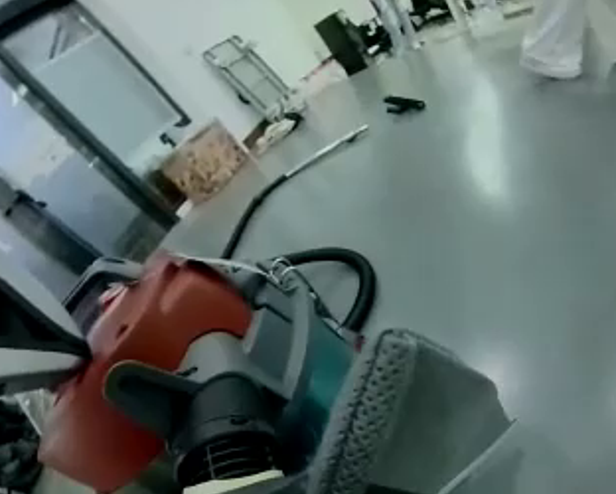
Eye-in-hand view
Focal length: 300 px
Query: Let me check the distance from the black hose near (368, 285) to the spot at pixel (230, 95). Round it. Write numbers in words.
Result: three hundred twenty-four centimetres
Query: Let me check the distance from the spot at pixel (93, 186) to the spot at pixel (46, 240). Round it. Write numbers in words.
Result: sixty-one centimetres
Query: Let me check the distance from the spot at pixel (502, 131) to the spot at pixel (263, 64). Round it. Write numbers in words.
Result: three hundred twenty-two centimetres
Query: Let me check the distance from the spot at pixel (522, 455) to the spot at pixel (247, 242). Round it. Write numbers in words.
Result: one hundred twenty-seven centimetres
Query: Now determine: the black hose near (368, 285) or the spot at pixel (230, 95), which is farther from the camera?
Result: the spot at pixel (230, 95)
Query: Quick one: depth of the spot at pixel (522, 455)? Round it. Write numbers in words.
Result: twenty-eight centimetres
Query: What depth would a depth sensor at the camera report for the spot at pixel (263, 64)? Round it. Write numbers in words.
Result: three hundred forty centimetres
